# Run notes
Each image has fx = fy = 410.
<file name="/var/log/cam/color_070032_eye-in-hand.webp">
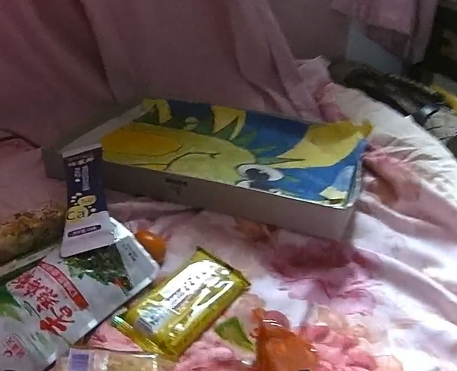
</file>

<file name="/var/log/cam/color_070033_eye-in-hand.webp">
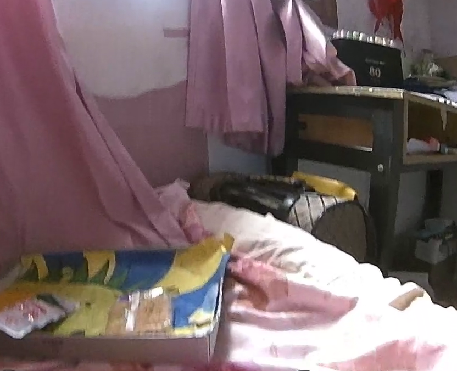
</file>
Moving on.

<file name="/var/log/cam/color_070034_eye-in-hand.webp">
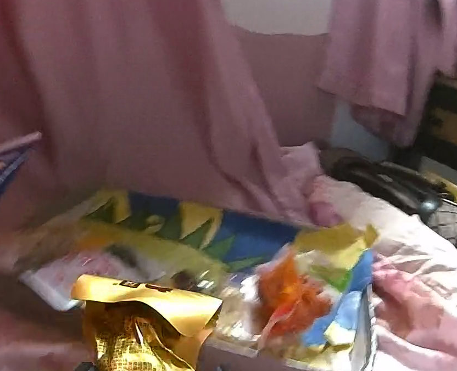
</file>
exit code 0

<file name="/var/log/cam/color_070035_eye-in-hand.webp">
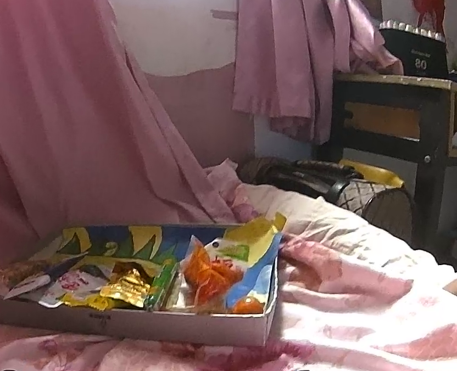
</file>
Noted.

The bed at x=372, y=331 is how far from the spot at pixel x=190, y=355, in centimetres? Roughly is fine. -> They're about 20 centimeters apart.
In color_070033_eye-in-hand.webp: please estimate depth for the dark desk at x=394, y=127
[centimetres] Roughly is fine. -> 82 centimeters or so.
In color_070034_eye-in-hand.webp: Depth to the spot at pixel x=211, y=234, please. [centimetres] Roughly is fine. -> Depth: 49 centimeters.
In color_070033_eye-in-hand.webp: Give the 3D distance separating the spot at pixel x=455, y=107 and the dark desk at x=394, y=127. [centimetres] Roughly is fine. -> ~34 centimeters
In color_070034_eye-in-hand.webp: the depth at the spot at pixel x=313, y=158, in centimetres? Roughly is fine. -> Around 59 centimeters.
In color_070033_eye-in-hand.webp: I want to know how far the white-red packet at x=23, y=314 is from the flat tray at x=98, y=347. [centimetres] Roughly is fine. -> 11 centimeters or so.
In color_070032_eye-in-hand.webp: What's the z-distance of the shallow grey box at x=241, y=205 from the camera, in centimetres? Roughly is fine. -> The depth is 40 centimeters.
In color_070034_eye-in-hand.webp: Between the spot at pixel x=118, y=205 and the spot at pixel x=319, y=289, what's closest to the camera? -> That's the spot at pixel x=319, y=289.
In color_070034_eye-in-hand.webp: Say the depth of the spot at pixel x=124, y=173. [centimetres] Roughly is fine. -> It's about 57 centimeters away.
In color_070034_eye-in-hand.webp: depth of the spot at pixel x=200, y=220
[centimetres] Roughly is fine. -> Close to 51 centimeters.
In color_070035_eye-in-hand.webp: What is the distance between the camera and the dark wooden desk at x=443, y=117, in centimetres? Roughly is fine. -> 78 centimeters.
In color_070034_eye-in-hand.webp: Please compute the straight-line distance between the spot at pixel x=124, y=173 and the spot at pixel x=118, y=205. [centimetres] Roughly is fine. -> ~6 centimeters
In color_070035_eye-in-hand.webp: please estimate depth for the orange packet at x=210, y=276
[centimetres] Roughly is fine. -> Looks like 41 centimeters.
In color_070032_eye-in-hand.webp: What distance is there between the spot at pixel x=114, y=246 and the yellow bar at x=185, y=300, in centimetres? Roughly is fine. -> Roughly 7 centimeters.
